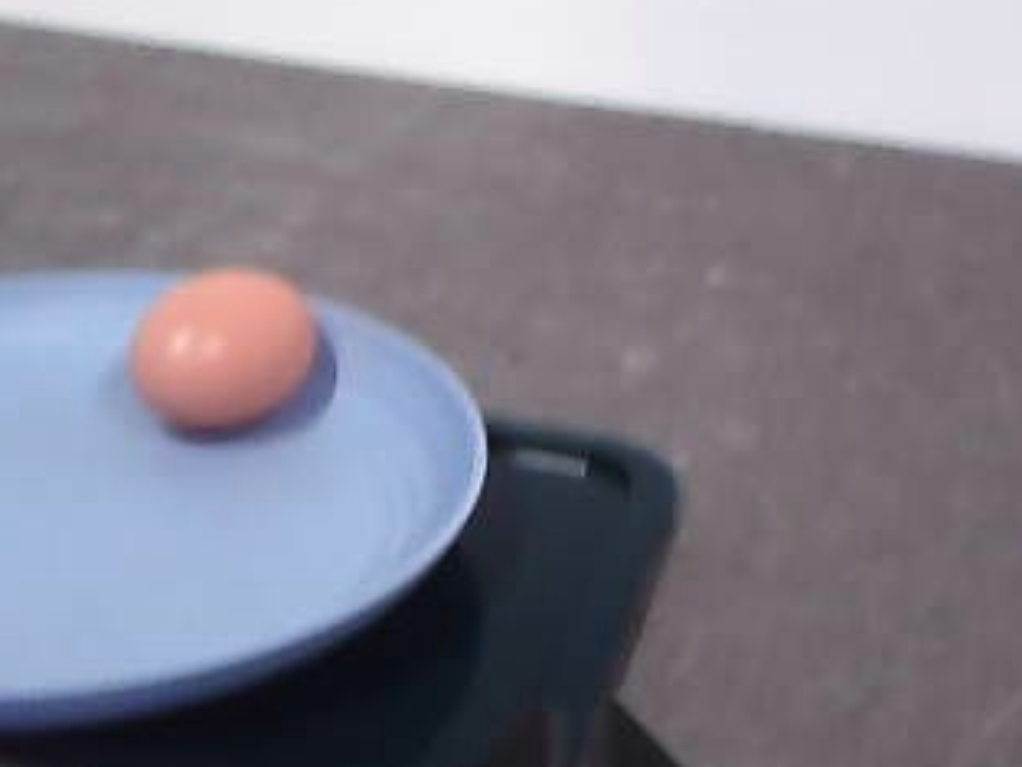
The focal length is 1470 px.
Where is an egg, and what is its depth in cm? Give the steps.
Pixel: (226, 347)
Endpoints: (132, 349), (315, 349)
Apparent span = 315 − 132 = 183 px
Actual span ≈ 4.9 cm
Distance = focal length × actual span / apparent span = 1470 × 4.9 / 183 = 39.4 cm
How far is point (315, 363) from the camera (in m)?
0.429
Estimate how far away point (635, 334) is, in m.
0.510
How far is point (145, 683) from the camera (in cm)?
28.3
